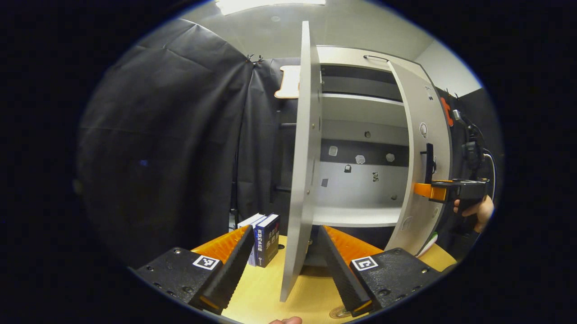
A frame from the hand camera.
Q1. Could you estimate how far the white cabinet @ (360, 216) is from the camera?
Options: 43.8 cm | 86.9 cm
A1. 43.8 cm

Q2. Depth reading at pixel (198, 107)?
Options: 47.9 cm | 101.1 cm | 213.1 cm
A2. 47.9 cm

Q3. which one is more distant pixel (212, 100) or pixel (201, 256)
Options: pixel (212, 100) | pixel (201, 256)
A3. pixel (212, 100)

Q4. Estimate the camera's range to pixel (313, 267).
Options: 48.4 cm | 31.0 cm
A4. 48.4 cm

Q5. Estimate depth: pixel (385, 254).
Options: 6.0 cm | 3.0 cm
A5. 6.0 cm

